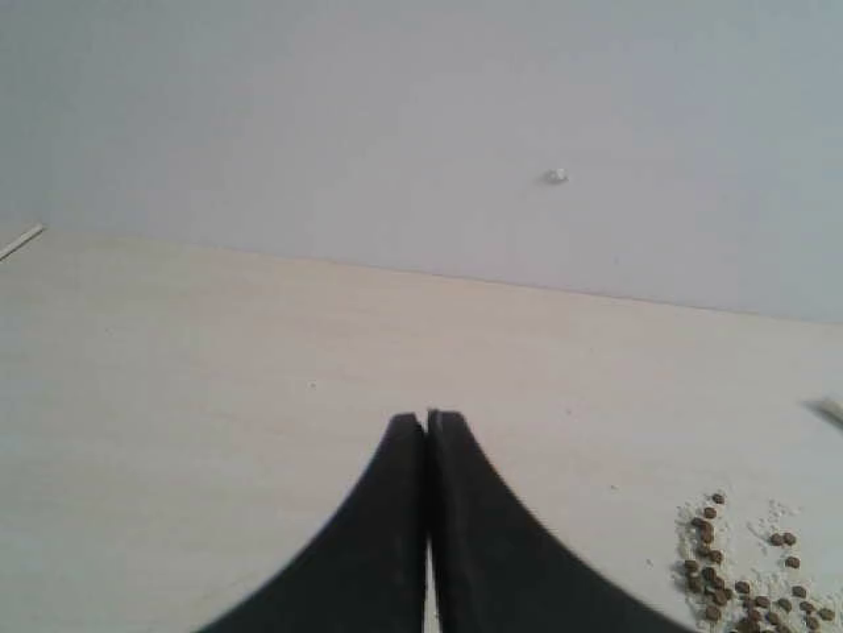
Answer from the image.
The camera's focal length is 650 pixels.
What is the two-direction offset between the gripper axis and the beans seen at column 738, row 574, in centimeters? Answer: Shift 18.8 centimeters to the right and 22.4 centimeters down.
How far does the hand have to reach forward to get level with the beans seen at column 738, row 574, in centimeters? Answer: Roughly 20.4 centimeters ahead of the tips.
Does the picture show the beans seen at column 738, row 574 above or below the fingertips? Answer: In the picture, the beans seen at column 738, row 574 is below the fingertips.
